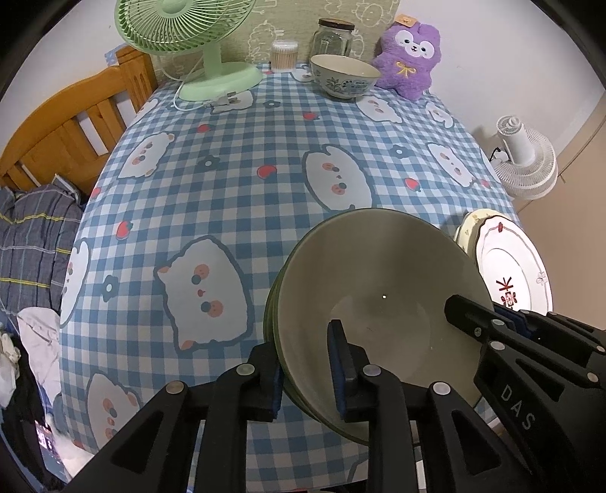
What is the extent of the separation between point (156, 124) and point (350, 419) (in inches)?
17.52

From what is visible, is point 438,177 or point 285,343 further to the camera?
point 438,177

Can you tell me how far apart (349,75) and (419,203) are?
0.735ft

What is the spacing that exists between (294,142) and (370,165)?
10.5 cm

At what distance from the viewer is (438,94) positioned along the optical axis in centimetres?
46.9

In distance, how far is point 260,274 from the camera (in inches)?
8.12

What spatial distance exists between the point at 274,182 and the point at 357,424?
0.238m

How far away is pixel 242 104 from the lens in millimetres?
308

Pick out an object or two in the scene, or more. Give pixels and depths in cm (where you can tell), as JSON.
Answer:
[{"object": "green desk fan", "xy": [193, 34]}, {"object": "cotton swab pot", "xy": [284, 54]}, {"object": "blue-patterned bowl", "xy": [344, 76], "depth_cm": 26.6}, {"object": "purple plush", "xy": [409, 57]}, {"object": "large green-grey bowl", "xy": [383, 280], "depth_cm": 15.0}, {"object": "glass jar", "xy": [333, 36]}]

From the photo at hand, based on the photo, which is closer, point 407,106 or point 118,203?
point 118,203

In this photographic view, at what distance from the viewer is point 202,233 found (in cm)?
21.5

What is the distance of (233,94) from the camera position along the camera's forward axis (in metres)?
0.320

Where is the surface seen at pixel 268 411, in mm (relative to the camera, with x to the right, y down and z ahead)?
(-12, 47, 64)

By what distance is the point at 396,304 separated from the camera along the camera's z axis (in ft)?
0.485

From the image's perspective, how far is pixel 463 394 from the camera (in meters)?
0.092

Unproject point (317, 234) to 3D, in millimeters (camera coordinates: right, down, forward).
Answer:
(6, -16, 119)

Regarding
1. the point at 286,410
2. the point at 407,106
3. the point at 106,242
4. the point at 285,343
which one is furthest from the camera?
the point at 407,106

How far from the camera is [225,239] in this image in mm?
215
